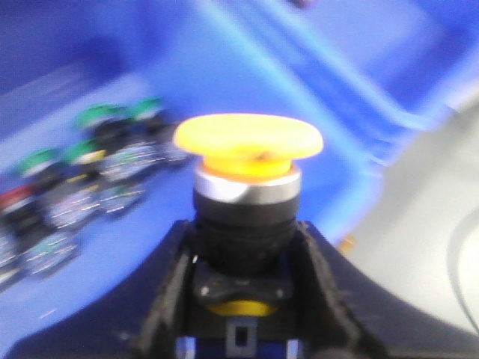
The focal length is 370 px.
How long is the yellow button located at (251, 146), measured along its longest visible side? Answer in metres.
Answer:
0.037 metres
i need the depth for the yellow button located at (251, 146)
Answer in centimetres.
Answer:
8.8 centimetres
